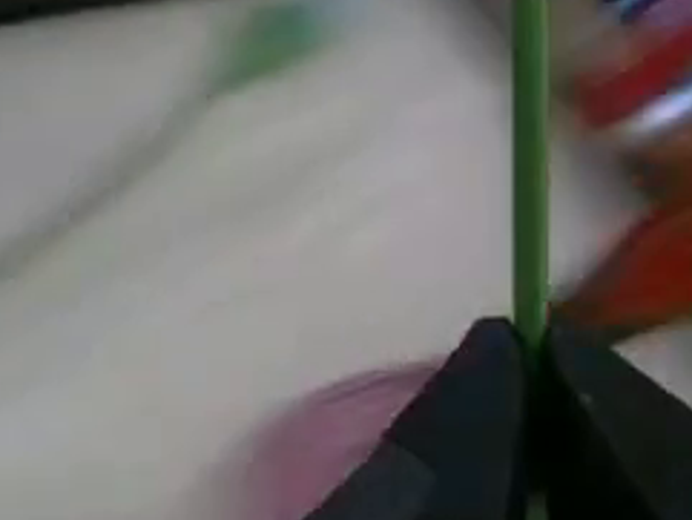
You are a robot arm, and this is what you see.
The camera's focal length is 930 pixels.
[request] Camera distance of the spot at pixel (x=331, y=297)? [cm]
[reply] 48.0 cm
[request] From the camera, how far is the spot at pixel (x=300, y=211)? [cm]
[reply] 49.5 cm
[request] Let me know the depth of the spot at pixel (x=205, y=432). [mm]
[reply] 393 mm
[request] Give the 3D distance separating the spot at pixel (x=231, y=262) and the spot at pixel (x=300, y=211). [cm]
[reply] 6.2 cm
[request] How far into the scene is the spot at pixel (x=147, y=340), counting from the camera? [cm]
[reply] 39.7 cm
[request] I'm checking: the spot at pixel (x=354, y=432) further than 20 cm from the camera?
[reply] yep
